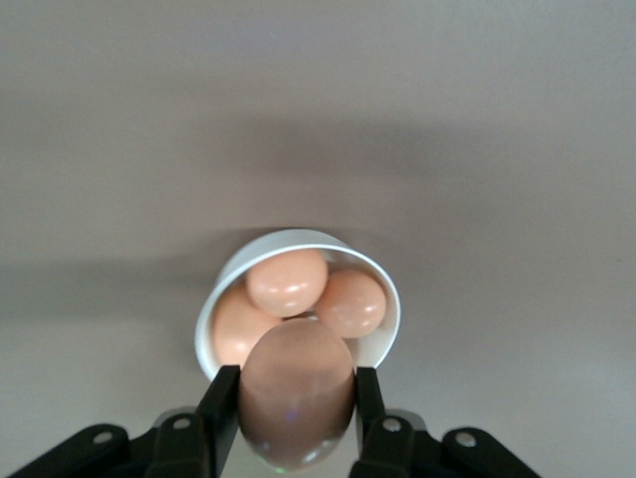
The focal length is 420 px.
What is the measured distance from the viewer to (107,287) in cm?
24.8

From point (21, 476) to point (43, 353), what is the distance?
19.2cm

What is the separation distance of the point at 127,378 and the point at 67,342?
0.046 meters

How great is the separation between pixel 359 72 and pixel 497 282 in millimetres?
194

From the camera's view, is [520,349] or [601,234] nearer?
[601,234]

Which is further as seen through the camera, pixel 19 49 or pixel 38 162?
pixel 38 162

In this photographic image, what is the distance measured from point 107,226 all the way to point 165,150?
0.055 m

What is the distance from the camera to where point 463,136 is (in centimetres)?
25.7

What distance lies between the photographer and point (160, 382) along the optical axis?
0.943 ft

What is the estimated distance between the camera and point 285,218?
10.01 inches

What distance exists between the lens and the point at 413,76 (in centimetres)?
23.4

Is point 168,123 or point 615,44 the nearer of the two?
point 168,123

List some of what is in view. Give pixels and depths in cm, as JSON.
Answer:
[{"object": "bowl", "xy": [222, 287], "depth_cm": 22.4}, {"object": "egg", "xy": [294, 392], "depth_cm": 13.8}]

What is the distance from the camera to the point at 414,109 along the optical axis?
24.2 centimetres

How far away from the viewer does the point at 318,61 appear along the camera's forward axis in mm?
219

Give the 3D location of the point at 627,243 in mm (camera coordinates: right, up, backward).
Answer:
(256, -4, -333)

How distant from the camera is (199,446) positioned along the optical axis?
0.108 meters

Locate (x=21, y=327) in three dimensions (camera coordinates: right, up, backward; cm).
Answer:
(-17.6, -5.2, -24.7)
